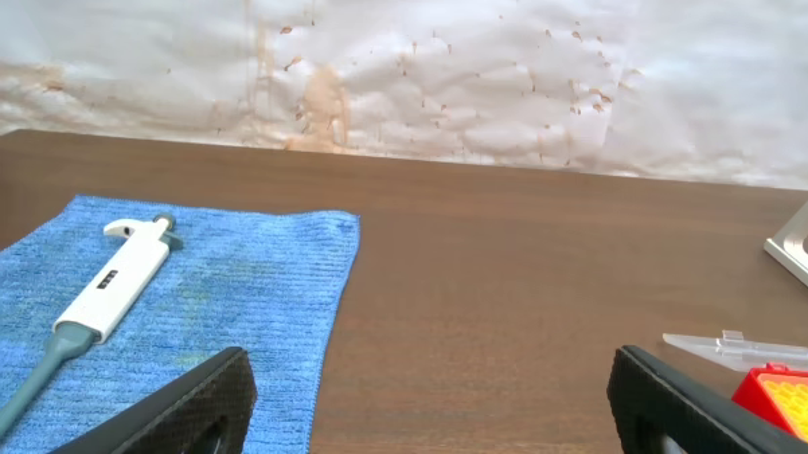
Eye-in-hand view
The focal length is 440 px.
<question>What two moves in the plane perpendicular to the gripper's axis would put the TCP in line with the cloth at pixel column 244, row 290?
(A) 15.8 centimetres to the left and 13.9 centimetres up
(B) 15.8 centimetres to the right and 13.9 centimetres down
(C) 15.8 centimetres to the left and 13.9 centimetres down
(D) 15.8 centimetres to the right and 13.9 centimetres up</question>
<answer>C</answer>
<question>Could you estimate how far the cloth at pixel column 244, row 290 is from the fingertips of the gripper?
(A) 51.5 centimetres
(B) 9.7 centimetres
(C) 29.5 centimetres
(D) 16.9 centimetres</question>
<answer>C</answer>
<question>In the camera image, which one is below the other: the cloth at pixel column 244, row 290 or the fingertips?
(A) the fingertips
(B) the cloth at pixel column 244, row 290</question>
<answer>A</answer>
